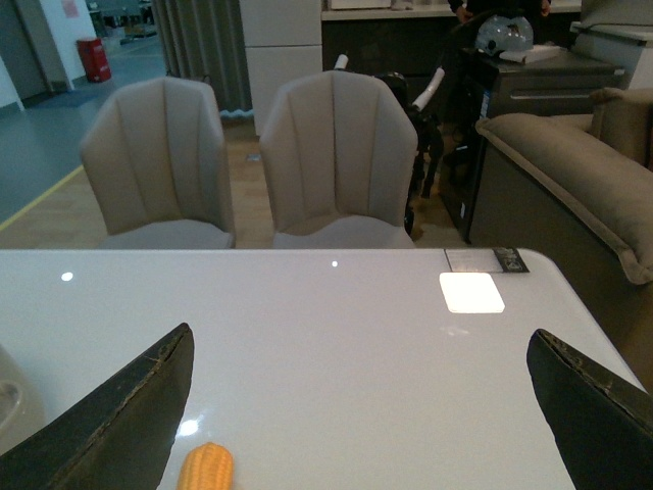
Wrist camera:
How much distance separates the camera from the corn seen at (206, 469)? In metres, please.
0.361 m
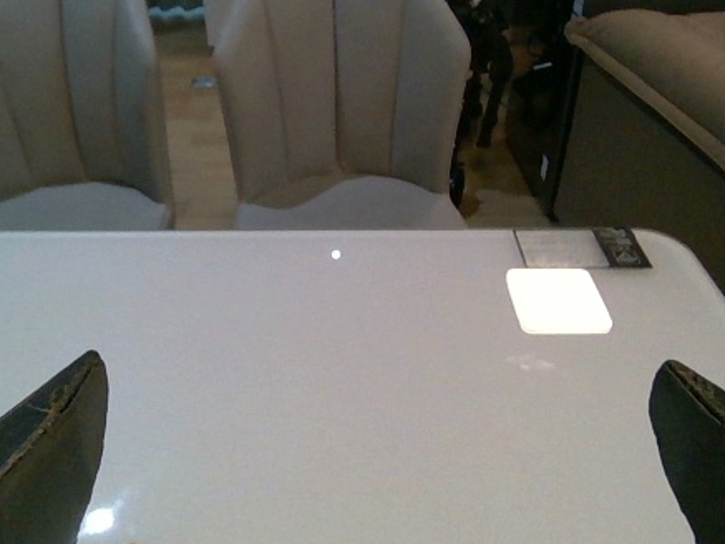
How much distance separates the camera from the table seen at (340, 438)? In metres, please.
0.543 m
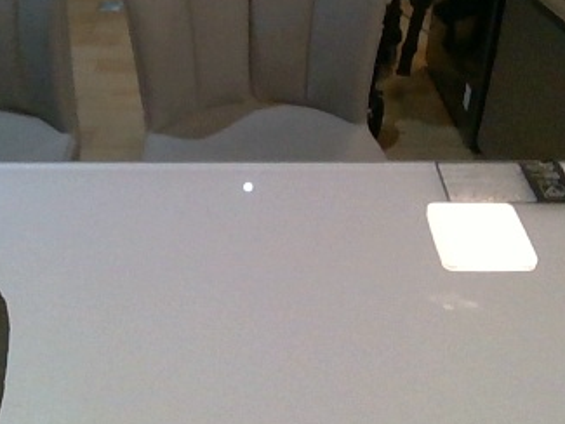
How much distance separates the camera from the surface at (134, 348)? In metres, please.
0.565 m
